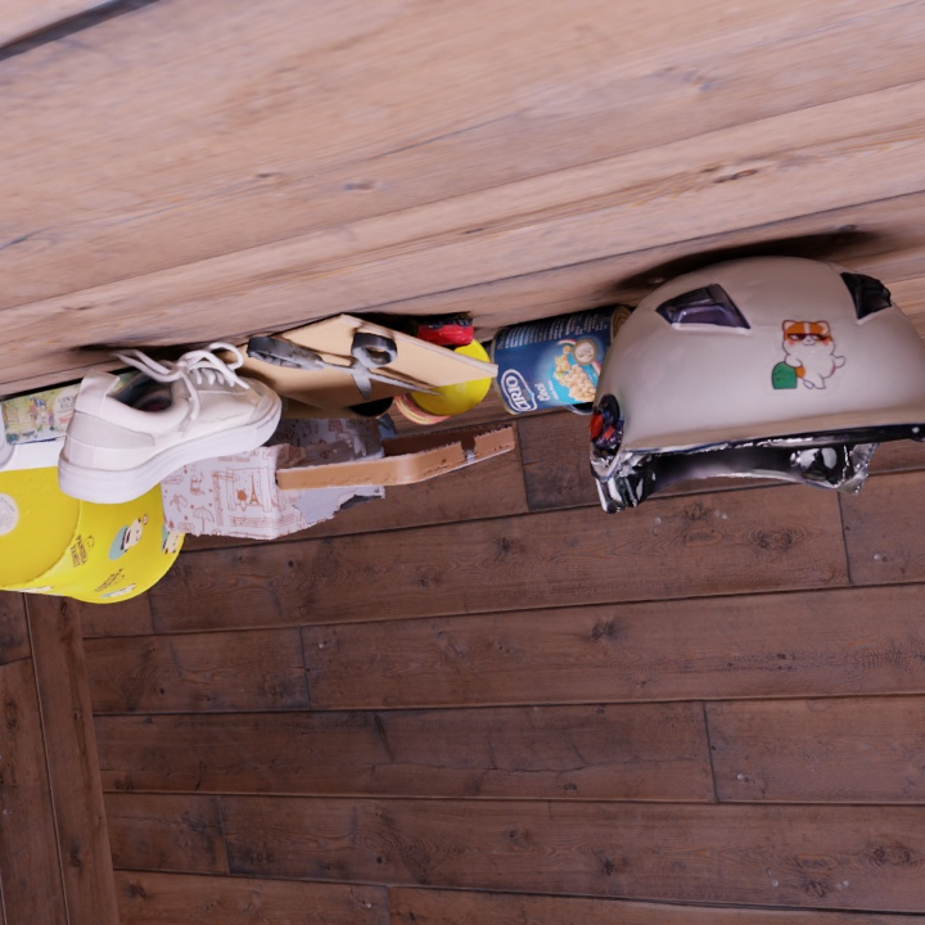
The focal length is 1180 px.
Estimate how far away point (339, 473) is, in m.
0.943
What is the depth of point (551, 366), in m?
0.957
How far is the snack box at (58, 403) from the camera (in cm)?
105.0
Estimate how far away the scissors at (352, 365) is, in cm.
87.5
